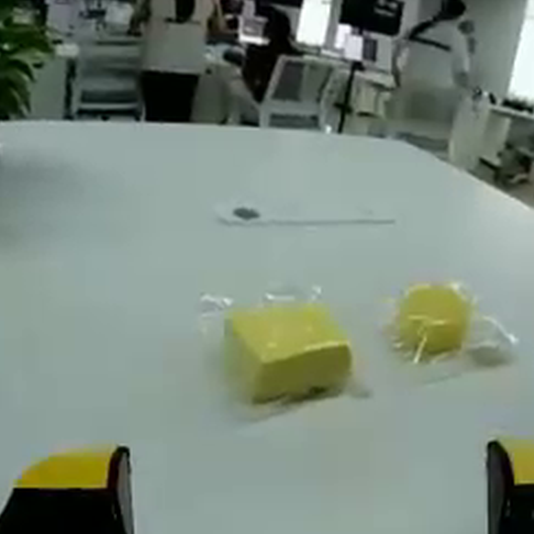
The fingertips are 6.6 inches off the table.
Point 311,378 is 0.6 inches above the table.
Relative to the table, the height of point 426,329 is 1.1 inches.
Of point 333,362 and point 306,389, point 333,362 is higher.
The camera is 10.4 inches above the table.
